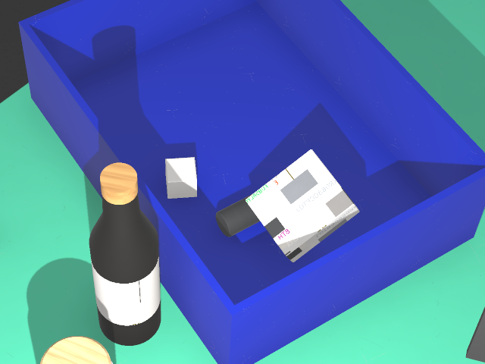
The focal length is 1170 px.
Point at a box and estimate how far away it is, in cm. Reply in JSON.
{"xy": [301, 205], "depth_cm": 112.9}
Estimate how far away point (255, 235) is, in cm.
118.5
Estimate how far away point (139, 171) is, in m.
1.227
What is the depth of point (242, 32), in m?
1.348
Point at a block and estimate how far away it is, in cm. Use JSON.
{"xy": [181, 177], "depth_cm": 118.6}
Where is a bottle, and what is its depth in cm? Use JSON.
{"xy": [125, 262], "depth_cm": 99.3}
